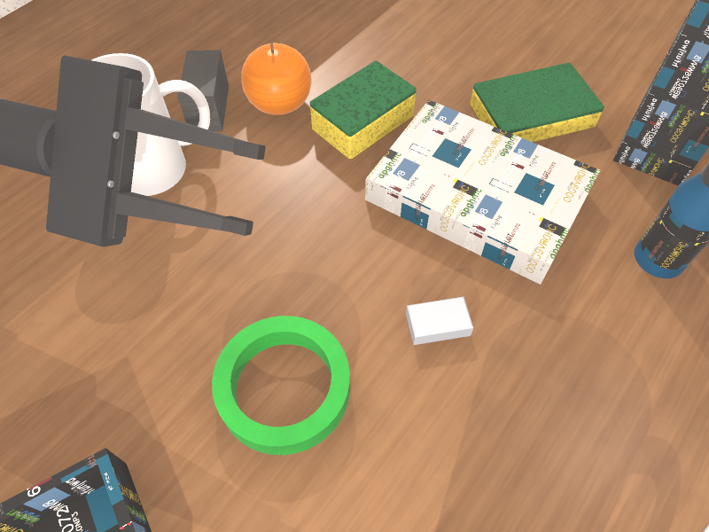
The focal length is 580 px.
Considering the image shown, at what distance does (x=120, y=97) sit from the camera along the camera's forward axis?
1.312 feet

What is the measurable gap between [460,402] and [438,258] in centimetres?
13.3

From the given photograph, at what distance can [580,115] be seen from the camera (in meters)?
0.587

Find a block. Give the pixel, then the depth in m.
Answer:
(209, 82), 0.582 m

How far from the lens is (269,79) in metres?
0.571

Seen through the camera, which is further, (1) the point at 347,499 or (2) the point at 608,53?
(2) the point at 608,53

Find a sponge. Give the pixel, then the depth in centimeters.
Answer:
(362, 108), 57.5 centimeters

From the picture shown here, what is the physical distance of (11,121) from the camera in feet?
1.349

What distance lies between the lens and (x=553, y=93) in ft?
1.968

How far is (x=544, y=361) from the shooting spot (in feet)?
1.551

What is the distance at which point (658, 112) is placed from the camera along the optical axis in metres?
0.523

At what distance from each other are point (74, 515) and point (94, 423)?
0.217 ft

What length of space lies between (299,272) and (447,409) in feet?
0.566

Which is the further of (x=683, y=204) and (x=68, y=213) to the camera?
(x=683, y=204)

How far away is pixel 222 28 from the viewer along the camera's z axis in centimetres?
70.3

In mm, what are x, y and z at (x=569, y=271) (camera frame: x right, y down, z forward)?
(191, 5, 518)

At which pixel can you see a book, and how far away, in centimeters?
[482, 189], 52.9 centimeters

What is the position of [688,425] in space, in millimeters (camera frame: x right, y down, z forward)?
(254, 121, 445)

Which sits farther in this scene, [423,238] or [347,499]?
[423,238]

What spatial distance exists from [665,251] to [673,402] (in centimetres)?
12.3
